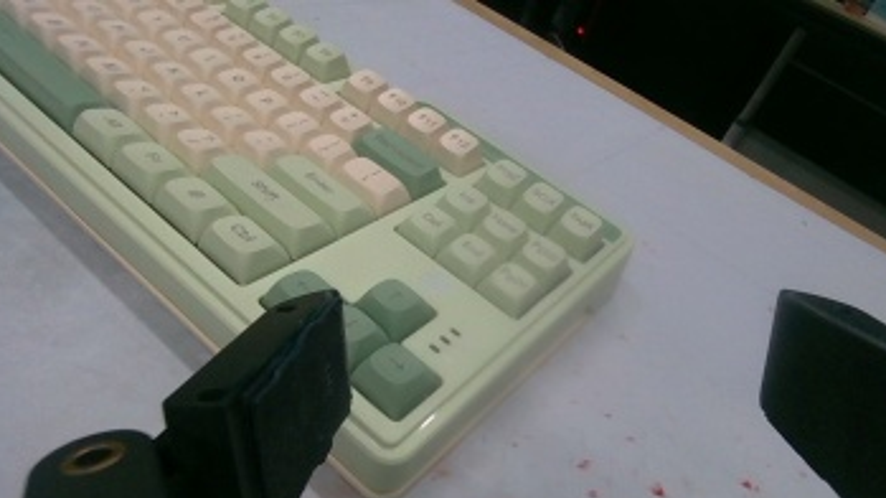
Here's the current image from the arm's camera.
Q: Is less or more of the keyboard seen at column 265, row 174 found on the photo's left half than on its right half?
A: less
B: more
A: B
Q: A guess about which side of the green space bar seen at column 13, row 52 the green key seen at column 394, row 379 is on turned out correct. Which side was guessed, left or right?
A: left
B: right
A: B
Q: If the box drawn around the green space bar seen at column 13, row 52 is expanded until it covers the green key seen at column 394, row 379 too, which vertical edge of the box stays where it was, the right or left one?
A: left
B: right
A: A
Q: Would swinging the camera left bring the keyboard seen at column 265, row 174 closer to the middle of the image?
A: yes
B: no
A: A
